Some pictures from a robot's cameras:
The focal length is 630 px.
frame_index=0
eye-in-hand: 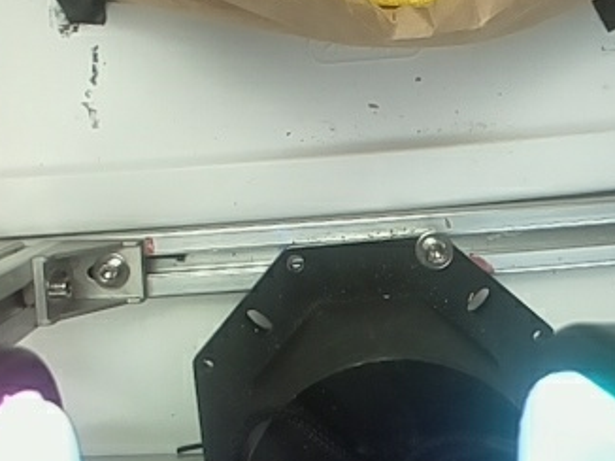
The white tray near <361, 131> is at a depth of 28.4 centimeters.
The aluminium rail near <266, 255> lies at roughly 29.6 centimeters from the camera.
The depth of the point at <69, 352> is 32.6 centimeters.
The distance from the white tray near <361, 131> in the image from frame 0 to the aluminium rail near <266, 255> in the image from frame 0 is 7.3 centimeters.
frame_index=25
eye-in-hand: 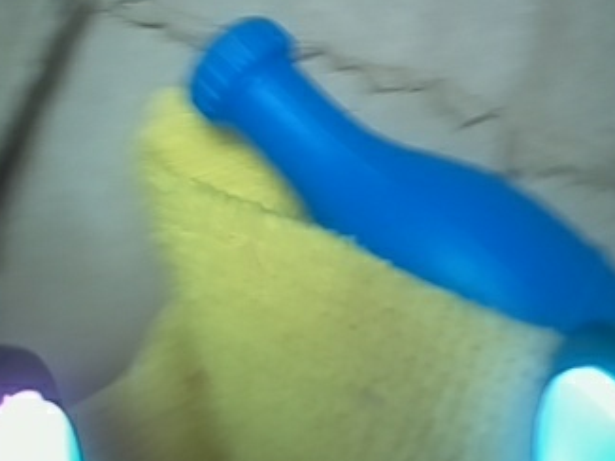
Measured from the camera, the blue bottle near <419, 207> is 7.9 centimeters away.
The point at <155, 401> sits 9.0 centimeters from the camera.
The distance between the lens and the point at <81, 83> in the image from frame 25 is 10.2 centimeters.
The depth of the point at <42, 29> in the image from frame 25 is 10.0 centimeters.
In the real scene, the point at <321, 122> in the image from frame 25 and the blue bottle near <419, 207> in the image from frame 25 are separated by 1.8 centimeters, point to point.
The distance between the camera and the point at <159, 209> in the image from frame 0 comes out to 28.9 centimeters.
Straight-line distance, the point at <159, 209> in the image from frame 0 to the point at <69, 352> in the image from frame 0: 10.0 centimeters.
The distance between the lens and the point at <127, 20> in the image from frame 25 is 10.3 centimeters.
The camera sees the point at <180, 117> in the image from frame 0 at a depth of 28.4 centimeters.
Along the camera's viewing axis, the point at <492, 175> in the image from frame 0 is 28.4 centimeters out.
